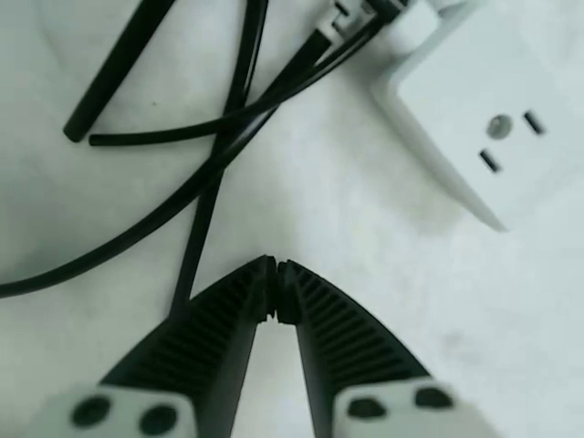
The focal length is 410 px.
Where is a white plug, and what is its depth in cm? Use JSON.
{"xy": [471, 99], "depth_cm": 9.6}
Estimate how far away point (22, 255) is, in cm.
13.4
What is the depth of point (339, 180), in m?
0.127
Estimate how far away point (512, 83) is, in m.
0.095
